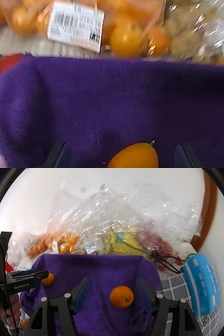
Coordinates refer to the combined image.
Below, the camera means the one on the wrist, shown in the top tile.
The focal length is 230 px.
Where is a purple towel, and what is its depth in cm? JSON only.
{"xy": [164, 106], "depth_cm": 18.6}
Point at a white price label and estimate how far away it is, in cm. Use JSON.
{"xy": [77, 26], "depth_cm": 19.8}
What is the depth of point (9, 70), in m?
0.156
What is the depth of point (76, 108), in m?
0.170
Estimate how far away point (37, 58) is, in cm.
16.3
